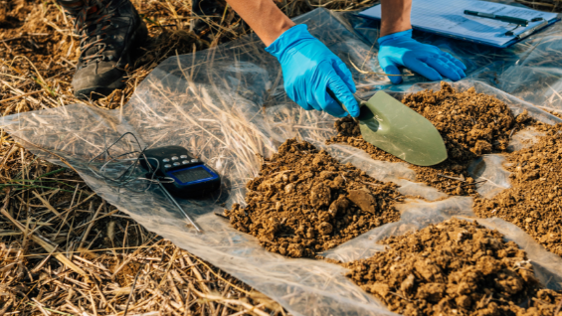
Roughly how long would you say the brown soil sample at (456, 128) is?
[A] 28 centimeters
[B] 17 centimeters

A

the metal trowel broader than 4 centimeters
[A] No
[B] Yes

B

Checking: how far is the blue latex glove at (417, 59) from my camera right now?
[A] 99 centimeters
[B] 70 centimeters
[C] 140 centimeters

A

